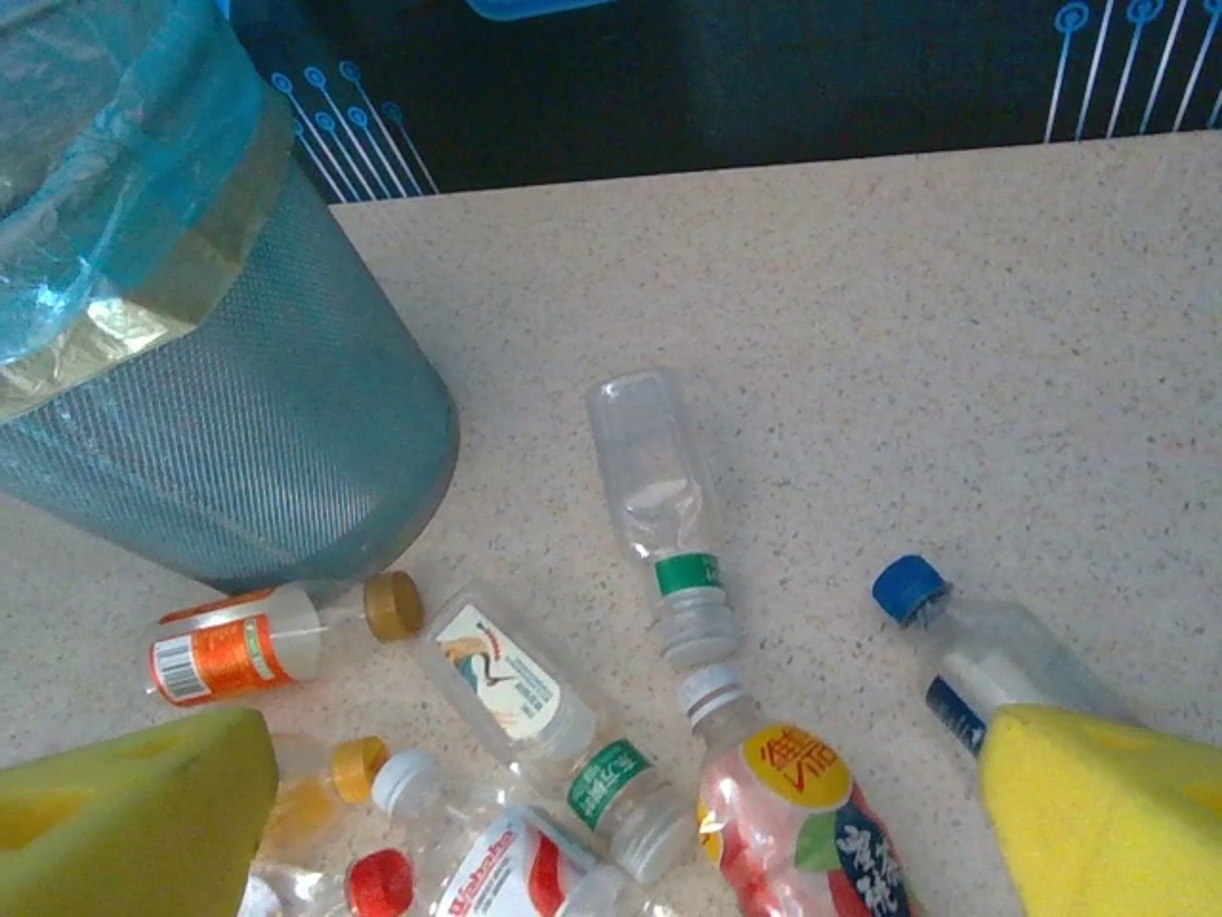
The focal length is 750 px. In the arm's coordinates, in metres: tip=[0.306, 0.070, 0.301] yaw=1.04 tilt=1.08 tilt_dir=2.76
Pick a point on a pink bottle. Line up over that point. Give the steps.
Pink bottle: at (793, 812)
Spot straight below the gripper: (793, 893)
Error right in the image: about 0.004 m
Error up in the image: about 0.028 m
Image right, in the arm's axes = (cos(yaw), sin(yaw)) = (cos(1.04), sin(1.04)) = (0.506, 0.862)
Image up, in the arm's axes = (-sin(yaw), cos(yaw)) = (-0.862, 0.506)
Move = error right * image right + error up * image up = 0.004 * (0.506, 0.862) + 0.028 * (-0.862, 0.506) = (-0.022, 0.018) m
Target = tip + move = (0.306, 0.070) + (-0.022, 0.018) = (0.284, 0.088) m
Distance to move = sqrt((-0.022)^2 + 0.018^2) = 0.028 m
Lined up to begin with (within 0.02 m)? 0.028 >= 0.02, so no
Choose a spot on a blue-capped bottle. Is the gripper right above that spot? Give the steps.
Blue-capped bottle: at (974, 660)
Spot straight below the gripper: (793, 893)
Error right in the image: about 0.085 m
Error up in the image: about 0.082 m
Image right, in the arm's axes = (cos(yaw), sin(yaw)) = (cos(1.04), sin(1.04)) = (0.506, 0.862)
Image up, in the arm's axes = (-sin(yaw), cos(yaw)) = (-0.862, 0.506)
Move = error right * image right + error up * image up = 0.085 * (0.506, 0.862) + 0.082 * (-0.862, 0.506) = (-0.028, 0.115) m
Target = tip + move = (0.306, 0.070) + (-0.028, 0.115) = (0.278, 0.185) m
Distance to move = sqrt((-0.028)^2 + 0.115^2) = 0.118 m
Lined up (within 0.02 m)? 0.118 >= 0.02, so no
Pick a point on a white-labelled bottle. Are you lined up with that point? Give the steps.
White-labelled bottle: at (526, 698)
Spot straight below the gripper: (793, 893)
Error right in the image: about -0.112 m
Error up in the image: about 0.084 m
Image right, in the arm's axes = (cos(yaw), sin(yaw)) = (cos(1.04), sin(1.04)) = (0.506, 0.862)
Image up, in the arm's axes = (-sin(yaw), cos(yaw)) = (-0.862, 0.506)
Move = error right * image right + error up * image up = -0.112 * (0.506, 0.862) + 0.084 * (-0.862, 0.506) = (-0.129, -0.054) m
Target = tip + move = (0.306, 0.070) + (-0.129, -0.054) = (0.177, 0.016) m
Distance to move = sqrt((-0.129)^2 + (-0.054)^2) = 0.140 m
Lined up (within 0.02 m)? 0.140 >= 0.02, so no
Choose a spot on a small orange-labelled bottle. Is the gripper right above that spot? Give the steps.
Small orange-labelled bottle: at (251, 652)
Spot straight below the gripper: (793, 893)
Error right in the image: about -0.281 m
Error up in the image: about 0.126 m
Image right, in the arm's axes = (cos(yaw), sin(yaw)) = (cos(1.04), sin(1.04)) = (0.506, 0.862)
Image up, in the arm's axes = (-sin(yaw), cos(yaw)) = (-0.862, 0.506)
Move = error right * image right + error up * image up = -0.281 * (0.506, 0.862) + 0.126 * (-0.862, 0.506) = (-0.251, -0.178) m
Target = tip + move = (0.306, 0.070) + (-0.251, -0.178) = (0.055, -0.108) m
Distance to move = sqrt((-0.251)^2 + (-0.178)^2) = 0.308 m
Lined up (within 0.02 m)? 0.308 >= 0.02, so no
